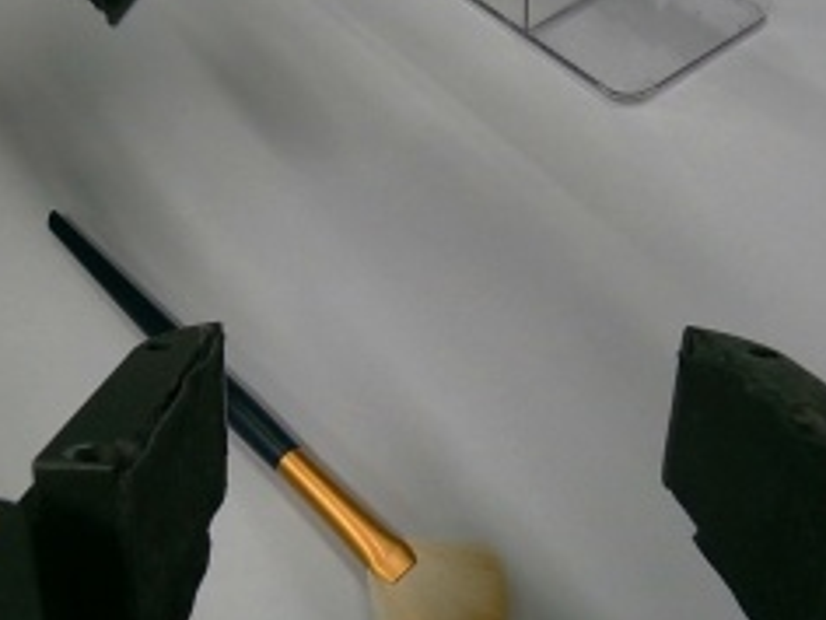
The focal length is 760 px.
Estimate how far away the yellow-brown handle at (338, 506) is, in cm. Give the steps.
Physical size ≈ 3.5 cm
Edge pixels: (285, 453), (404, 572)
Apparent size = √((404 − 285)² + (572 − 453)²) = 168 px
Depth = focal length × physical size / apparent size = 760 × 3.5 / 168 = 15.8 cm
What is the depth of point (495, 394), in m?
0.169
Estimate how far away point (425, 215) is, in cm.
20.0
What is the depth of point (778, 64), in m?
0.210
